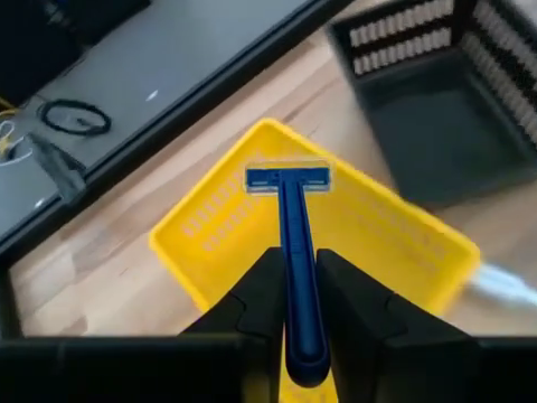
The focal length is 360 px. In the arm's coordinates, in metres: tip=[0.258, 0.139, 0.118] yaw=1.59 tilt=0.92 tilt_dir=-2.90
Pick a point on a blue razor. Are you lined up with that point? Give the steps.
Blue razor: at (295, 253)
Where the gripper would land if it went straight down: (301, 268)
Error right in the image ≈ 0.000 m
Error up in the image ≈ 0.001 m
Image right, in the arm's axes = (cos(yaw), sin(yaw)) = (cos(1.59), sin(1.59)) = (-0.019, 1.000)
Image up, in the arm's axes = (-sin(yaw), cos(yaw)) = (-1.000, -0.019)
Move = error right × image right + error up × image up = 0.000 × (-0.019, 1.000) + 0.001 × (-1.000, -0.019) = (-0.001, 0.000) m
New position = tip + move = (0.258, 0.139) + (-0.001, 0.000) = (0.257, 0.139) m
Length of the move = √((-0.001)² + 0.000²) = 0.001 m
Lined up (within 0.02 m)? 0.001 < 0.02, so yes
